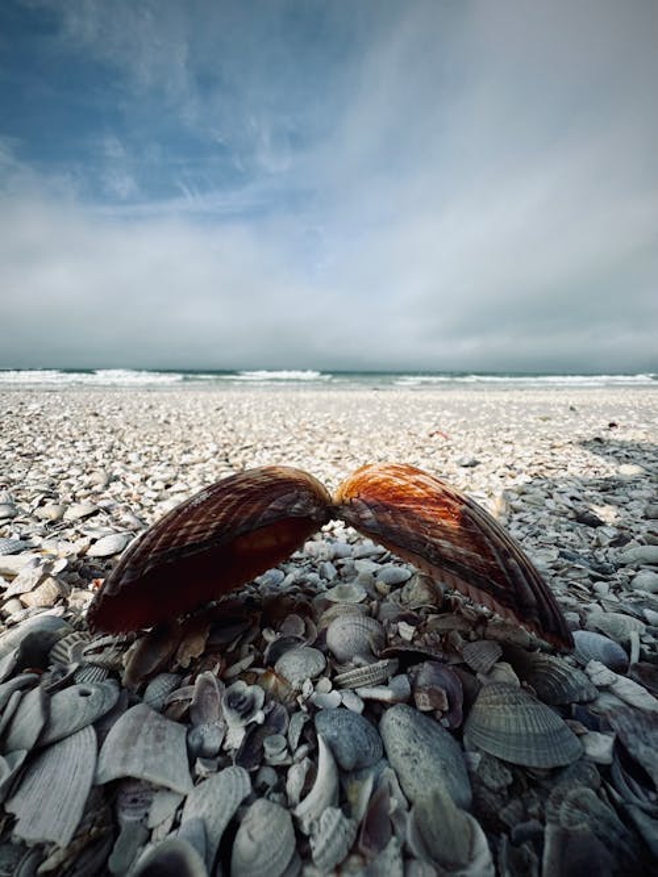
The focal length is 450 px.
> Work out how long the gray seashell @ x=520, y=729 is. Use millimetres.
28
> Which is farther from the spot the photo was taken from, the white seashell @ x=216, y=805 or the seashell @ x=209, y=547?
seashell
> From where this photo was taken, how far away is the open mussel shell @ x=450, y=543 (millimetres)?
124
> For this image, determine the depth of the gray seashell @ x=520, y=729. Use millimetres.
108
